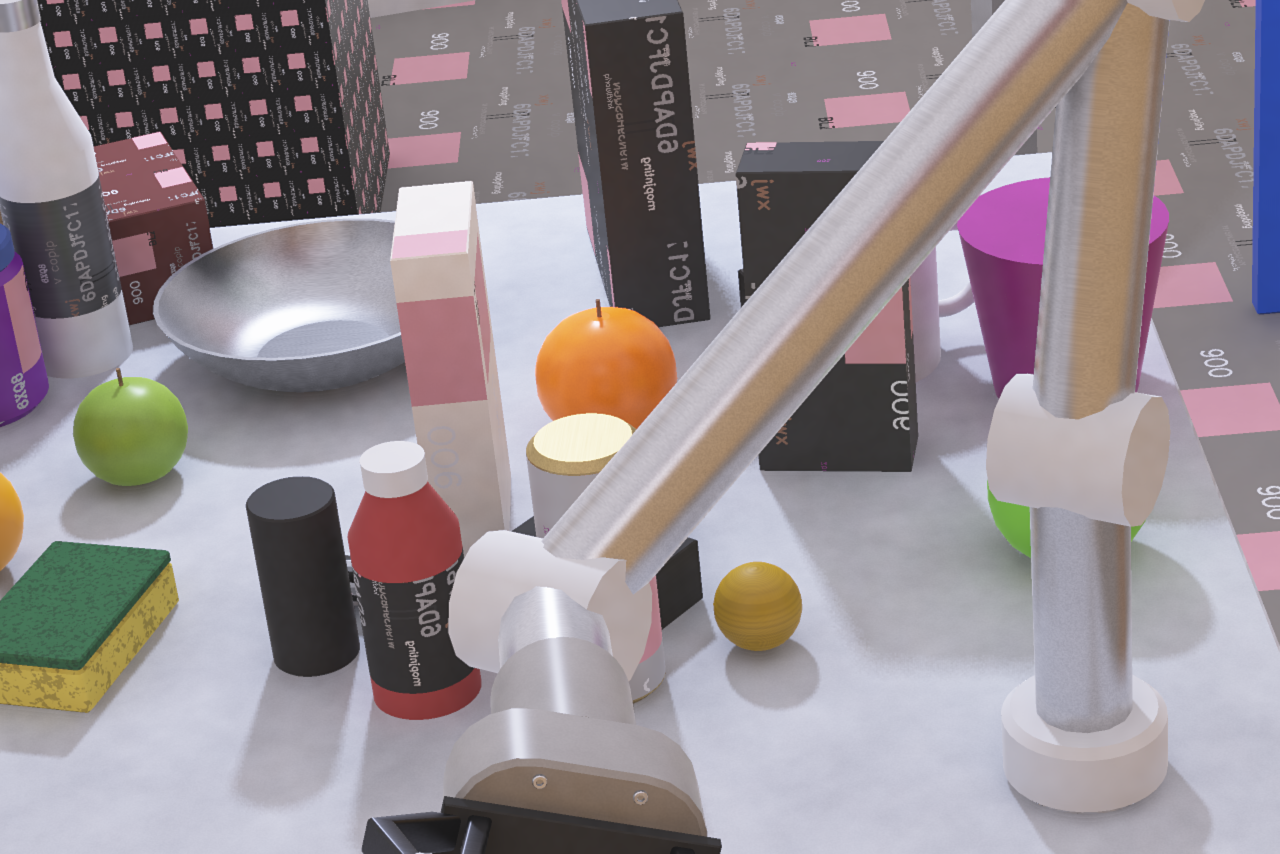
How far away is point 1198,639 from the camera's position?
4.391ft

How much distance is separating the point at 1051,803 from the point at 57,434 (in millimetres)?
672

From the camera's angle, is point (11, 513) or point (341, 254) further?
point (341, 254)

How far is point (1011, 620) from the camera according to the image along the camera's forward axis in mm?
1367

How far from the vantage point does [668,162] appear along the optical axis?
1.631 meters

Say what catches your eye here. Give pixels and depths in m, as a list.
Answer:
- bowl (290, 306): 1.730 m
- ball (757, 606): 1.338 m

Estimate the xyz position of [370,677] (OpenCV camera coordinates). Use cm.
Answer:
(-12.9, 11.9, 135.0)

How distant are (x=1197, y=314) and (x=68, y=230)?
220.5 centimetres

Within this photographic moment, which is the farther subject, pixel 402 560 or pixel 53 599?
pixel 53 599

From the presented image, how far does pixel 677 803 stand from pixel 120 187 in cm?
92.9

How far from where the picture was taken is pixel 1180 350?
351.2cm

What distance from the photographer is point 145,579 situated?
1.416 m

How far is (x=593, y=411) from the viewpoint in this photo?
4.992ft

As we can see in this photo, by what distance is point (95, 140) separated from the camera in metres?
3.781

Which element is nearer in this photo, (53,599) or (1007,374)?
(53,599)

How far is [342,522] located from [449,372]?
144 millimetres

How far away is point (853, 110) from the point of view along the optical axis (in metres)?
4.285

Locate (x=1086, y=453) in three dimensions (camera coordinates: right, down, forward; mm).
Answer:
(181, 11, 1147)
